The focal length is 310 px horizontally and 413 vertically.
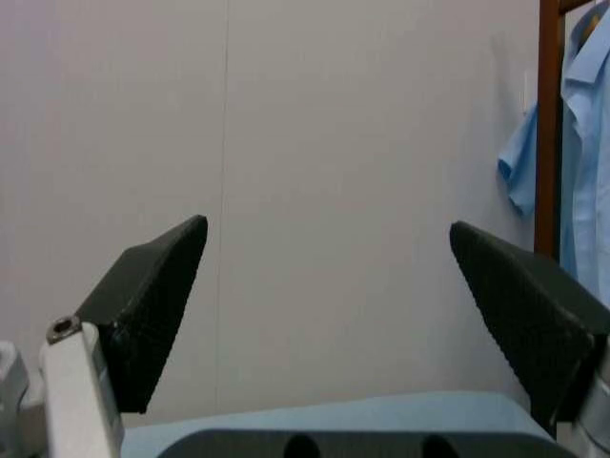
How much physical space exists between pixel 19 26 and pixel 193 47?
10.06 inches

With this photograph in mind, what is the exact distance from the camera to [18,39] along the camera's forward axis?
1.573 feet

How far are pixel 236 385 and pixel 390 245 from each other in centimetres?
39.8

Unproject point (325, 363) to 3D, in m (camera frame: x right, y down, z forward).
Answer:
(0.050, 0.212, 0.662)

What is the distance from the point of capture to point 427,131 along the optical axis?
2.402 feet

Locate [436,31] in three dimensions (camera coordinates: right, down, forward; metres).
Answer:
(0.323, -0.361, 0.741)

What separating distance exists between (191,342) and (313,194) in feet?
1.053

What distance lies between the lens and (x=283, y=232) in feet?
2.057

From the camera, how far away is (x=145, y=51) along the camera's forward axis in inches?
21.19

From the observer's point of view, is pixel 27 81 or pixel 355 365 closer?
pixel 27 81

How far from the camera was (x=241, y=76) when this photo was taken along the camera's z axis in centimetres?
59.5

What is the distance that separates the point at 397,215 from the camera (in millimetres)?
709

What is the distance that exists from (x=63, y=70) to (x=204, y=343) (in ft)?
1.374

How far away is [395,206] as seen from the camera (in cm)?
70.7

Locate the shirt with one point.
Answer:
(586, 125)

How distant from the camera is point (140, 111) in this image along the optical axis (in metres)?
0.534

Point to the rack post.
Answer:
[546,125]
